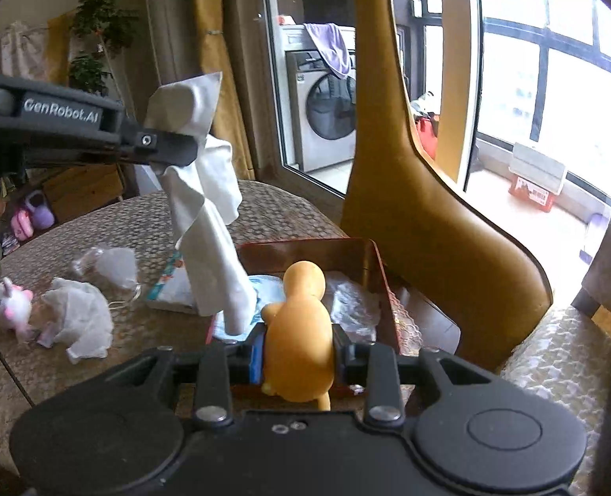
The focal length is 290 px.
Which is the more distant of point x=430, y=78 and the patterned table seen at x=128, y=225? point x=430, y=78
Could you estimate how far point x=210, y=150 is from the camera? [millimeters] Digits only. 154
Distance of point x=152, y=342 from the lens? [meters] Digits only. 0.324
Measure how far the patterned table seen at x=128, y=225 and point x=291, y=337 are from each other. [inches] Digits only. 23.7
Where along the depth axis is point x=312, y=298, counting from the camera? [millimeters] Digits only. 135
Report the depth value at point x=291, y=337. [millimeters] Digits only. 113
